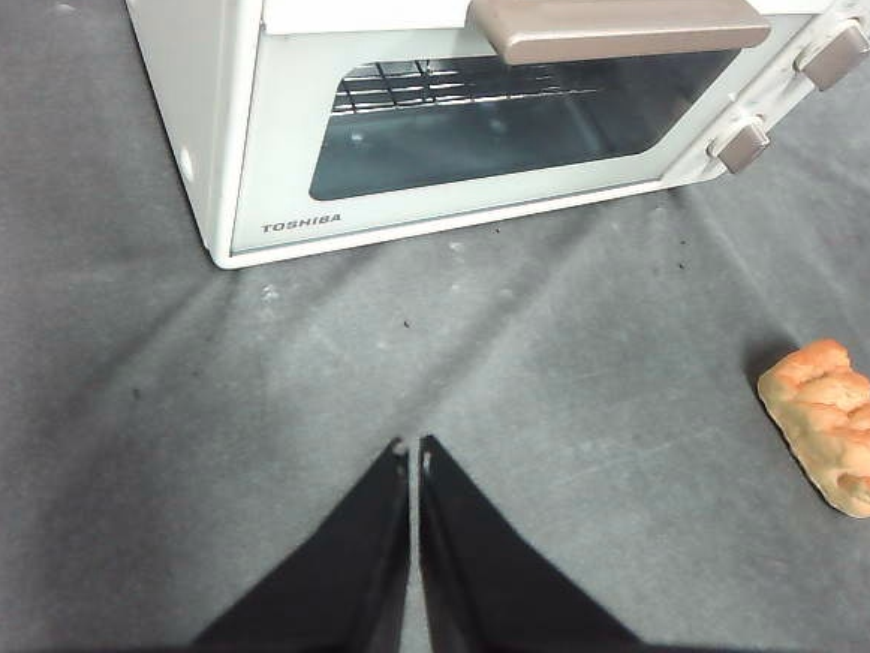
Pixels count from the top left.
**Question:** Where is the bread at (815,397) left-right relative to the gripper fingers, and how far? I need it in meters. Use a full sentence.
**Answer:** The left/right displacement of the bread at (815,397) relative to the tool tip is 0.236 meters to the right.

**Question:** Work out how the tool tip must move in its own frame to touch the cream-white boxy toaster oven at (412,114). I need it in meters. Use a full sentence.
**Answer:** You'd move 0.002 meters to the left, 0.029 meters up and 0.312 meters forward.

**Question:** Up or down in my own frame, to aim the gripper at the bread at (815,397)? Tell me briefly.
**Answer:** The gripper should go down.

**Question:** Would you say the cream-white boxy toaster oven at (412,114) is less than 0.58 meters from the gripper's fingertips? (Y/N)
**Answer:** Y

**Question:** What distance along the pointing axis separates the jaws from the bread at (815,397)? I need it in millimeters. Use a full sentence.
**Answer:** For the fingertips to be even with the bread at (815,397), the arm must advance 242 millimeters.

